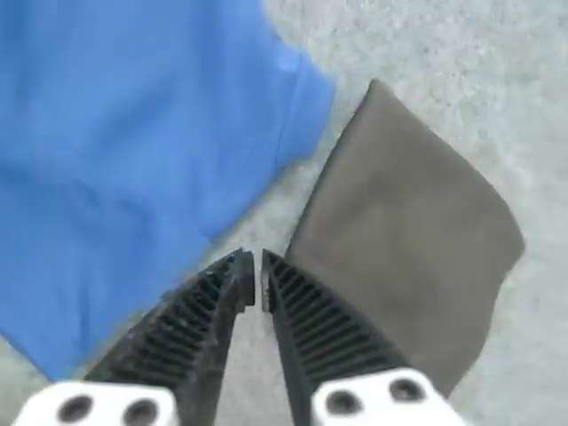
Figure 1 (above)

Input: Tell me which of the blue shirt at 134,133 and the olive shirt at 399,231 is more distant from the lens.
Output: the olive shirt
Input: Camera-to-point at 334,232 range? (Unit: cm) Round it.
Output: 26 cm
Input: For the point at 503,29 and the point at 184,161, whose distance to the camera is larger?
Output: the point at 503,29
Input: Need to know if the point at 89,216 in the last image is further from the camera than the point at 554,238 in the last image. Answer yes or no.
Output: no
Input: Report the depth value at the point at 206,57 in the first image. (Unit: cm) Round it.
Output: 22 cm
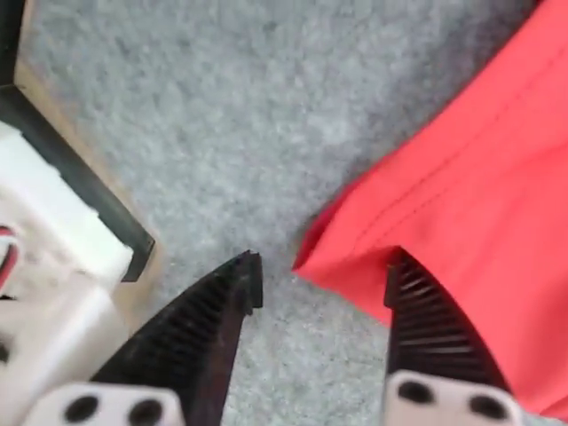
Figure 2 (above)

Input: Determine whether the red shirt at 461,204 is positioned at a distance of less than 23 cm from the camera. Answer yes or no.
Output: yes
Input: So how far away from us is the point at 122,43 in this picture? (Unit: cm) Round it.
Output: 10 cm
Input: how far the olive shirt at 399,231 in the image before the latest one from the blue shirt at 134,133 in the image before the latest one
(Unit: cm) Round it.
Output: 18 cm
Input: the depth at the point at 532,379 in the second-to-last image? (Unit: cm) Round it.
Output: 36 cm
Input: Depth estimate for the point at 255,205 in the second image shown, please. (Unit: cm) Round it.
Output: 12 cm
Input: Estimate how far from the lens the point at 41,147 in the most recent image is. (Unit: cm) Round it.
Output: 11 cm
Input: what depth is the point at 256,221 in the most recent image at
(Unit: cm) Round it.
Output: 12 cm
